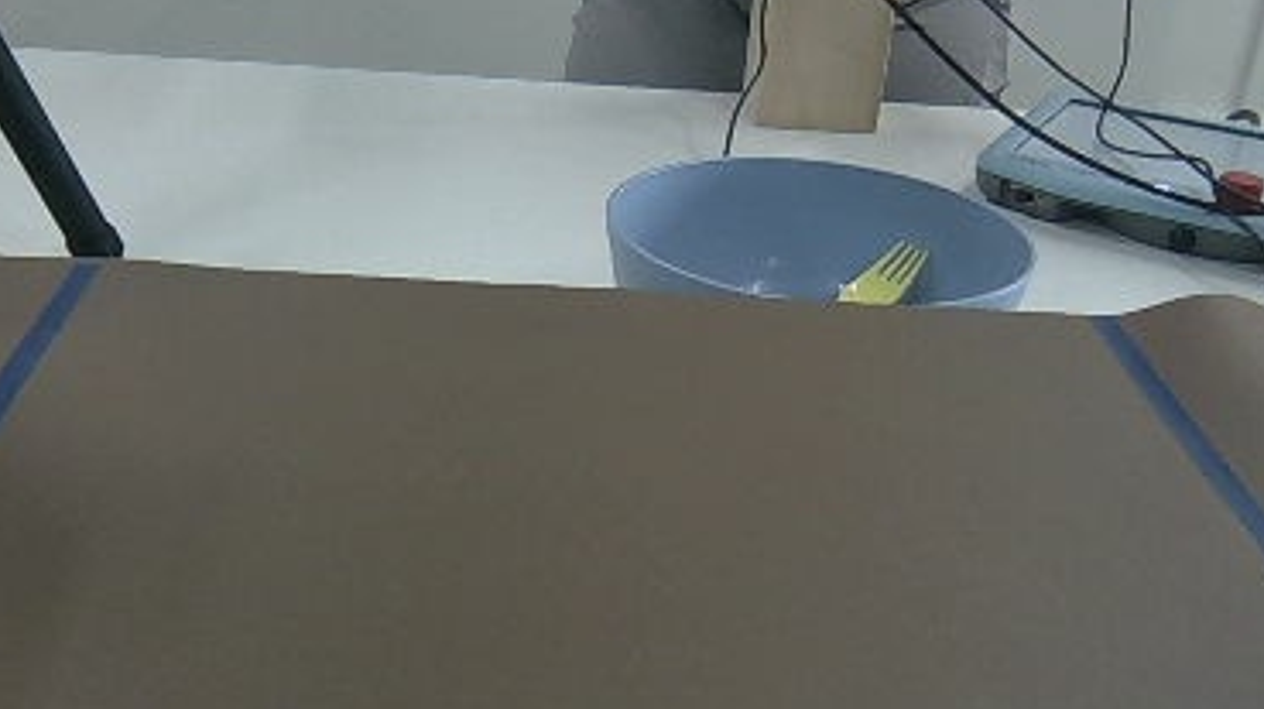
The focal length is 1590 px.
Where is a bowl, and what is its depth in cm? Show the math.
Location: (789, 231)
Edge pixels: (607, 221), (1024, 239)
Apparent span = √((1024 - 607)² + (239 - 221)²) = 417 px
Actual span ≈ 19.5 cm
Depth = focal length · actual span / apparent span = 1590 · 19.5 / 417 = 74.4 cm
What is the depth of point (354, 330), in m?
0.573
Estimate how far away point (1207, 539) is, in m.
0.492
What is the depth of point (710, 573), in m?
0.452
